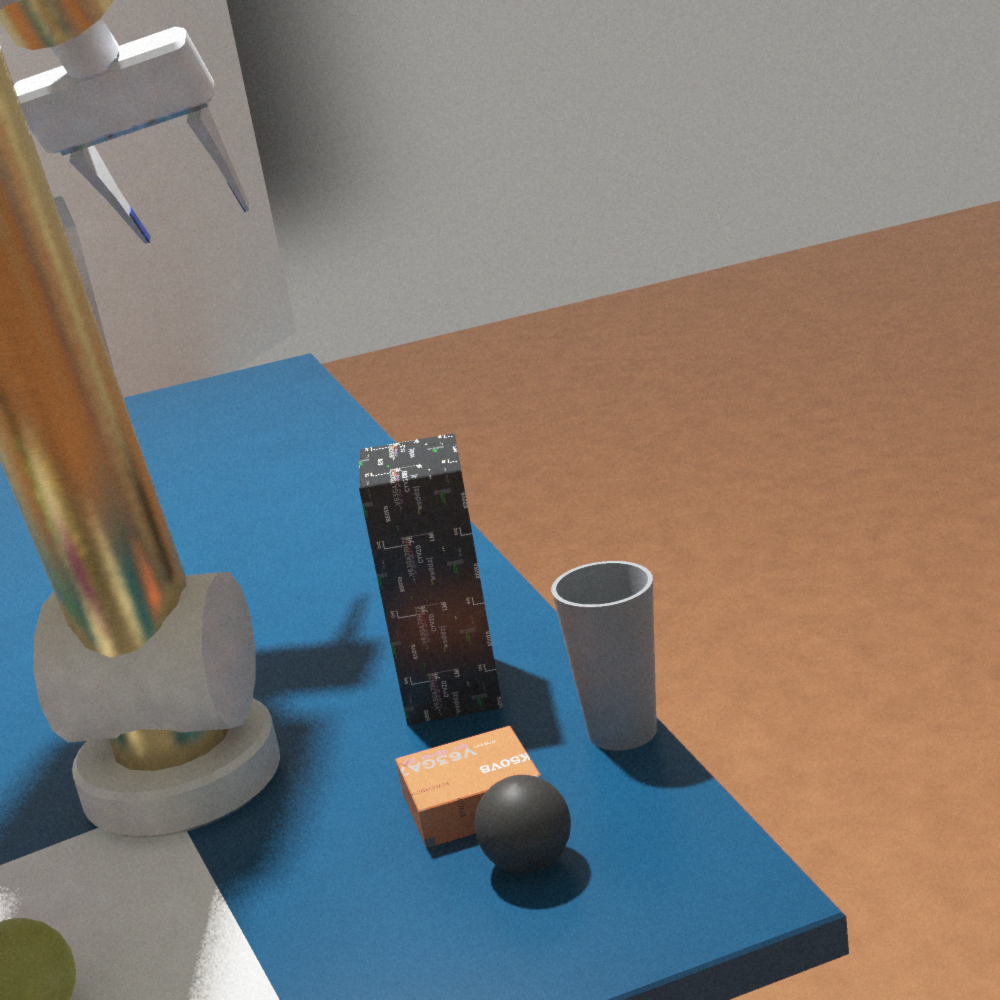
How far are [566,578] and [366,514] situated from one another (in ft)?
0.462

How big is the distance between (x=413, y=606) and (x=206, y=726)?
161 mm

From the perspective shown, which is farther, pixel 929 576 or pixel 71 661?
pixel 929 576

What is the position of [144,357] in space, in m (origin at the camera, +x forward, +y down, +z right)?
(5.002, -0.493, -1.231)

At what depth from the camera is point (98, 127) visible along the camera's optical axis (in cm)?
106.2

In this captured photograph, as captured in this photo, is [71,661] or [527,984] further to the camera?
[71,661]

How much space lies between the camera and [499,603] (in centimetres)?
119.1

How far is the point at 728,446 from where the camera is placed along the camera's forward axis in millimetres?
4027

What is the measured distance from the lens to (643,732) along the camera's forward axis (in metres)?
0.957

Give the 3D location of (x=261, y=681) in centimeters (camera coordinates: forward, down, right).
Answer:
(112.8, 14.2, -18.6)

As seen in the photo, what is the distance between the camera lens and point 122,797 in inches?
36.86

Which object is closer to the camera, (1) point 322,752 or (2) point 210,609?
(2) point 210,609

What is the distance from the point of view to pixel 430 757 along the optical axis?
933 millimetres

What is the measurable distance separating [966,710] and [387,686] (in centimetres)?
181.8

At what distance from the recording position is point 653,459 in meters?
4.022

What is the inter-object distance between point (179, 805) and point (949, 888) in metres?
1.587

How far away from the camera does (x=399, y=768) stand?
92.8 centimetres

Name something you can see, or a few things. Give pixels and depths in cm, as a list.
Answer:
- ball (522,823): 82.2 cm
